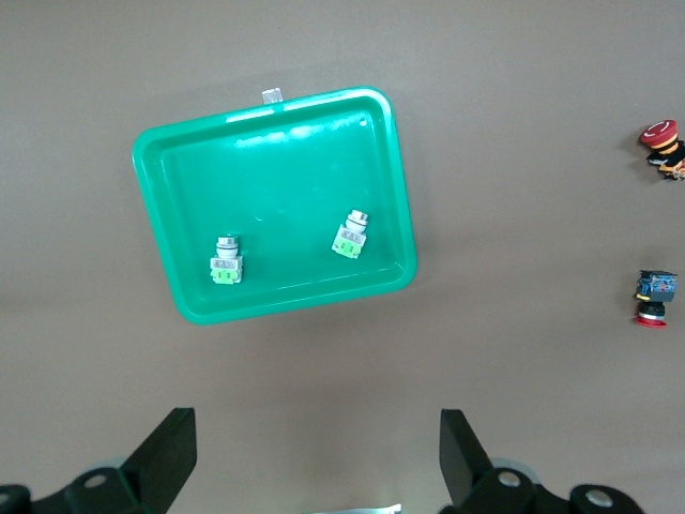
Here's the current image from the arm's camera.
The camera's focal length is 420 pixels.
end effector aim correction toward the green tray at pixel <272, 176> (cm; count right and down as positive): [-8.8, -14.1]
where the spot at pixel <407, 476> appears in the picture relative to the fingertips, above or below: below
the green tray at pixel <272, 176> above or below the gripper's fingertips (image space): above
